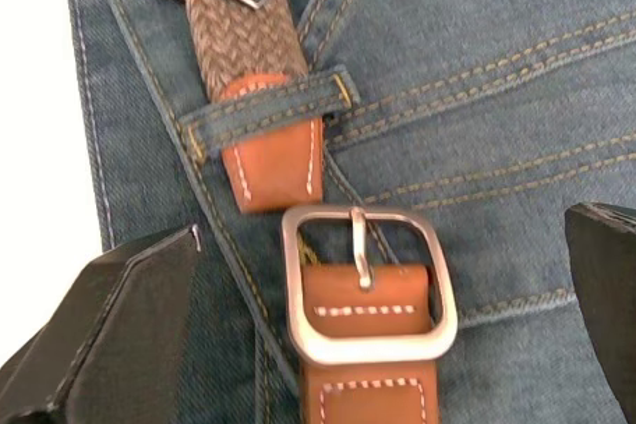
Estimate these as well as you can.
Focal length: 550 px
Tell me the width of the silver buckle located at (x=322, y=350) in the real world. (Unit: mm) Roughly is fine.
37 millimeters.
